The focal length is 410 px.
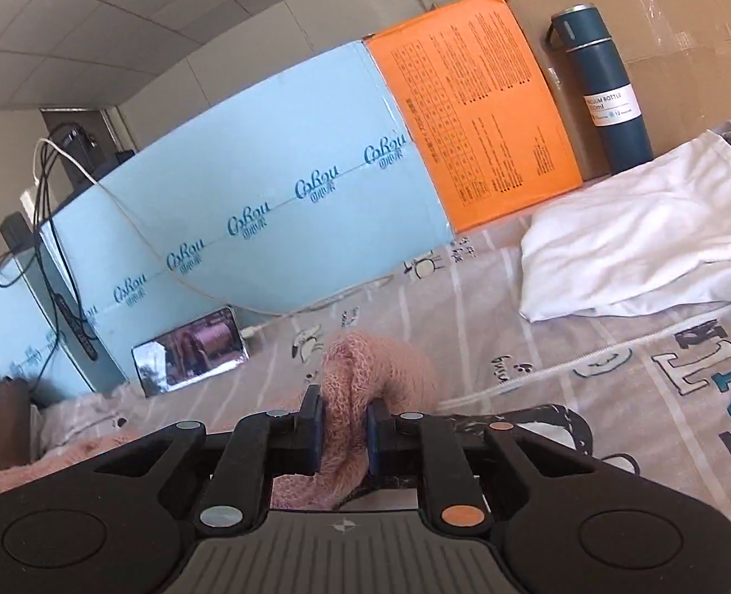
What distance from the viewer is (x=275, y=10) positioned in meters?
3.22

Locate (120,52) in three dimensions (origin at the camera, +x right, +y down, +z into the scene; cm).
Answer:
(-199.5, -204.8, 251.7)

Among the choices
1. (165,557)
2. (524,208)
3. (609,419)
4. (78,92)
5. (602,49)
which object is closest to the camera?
(165,557)

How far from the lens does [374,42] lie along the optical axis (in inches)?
17.36

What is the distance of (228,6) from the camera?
2.80 metres

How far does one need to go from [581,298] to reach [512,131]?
31.3 cm

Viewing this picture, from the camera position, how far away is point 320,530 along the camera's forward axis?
0.174ft

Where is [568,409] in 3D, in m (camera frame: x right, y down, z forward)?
(0.099, 0.054, 0.177)

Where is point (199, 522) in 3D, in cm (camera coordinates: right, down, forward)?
(-2.5, 3.5, 5.3)

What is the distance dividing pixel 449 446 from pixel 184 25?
3868 mm

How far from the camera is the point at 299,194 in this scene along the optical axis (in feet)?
1.44

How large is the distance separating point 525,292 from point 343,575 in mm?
253

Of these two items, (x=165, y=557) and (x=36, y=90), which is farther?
(x=36, y=90)

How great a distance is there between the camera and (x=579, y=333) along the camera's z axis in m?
0.22

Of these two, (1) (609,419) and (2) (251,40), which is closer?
(1) (609,419)

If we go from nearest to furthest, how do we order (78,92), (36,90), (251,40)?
(36,90)
(78,92)
(251,40)

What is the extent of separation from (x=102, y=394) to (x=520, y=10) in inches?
29.49

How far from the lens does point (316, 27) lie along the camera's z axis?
329.2 cm

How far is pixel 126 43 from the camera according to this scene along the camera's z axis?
8.014ft

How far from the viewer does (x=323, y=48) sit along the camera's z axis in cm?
336.3

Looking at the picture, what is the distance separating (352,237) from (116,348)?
32.9 centimetres

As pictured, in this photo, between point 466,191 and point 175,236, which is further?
point 466,191

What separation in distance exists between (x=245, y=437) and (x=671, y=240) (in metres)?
0.29
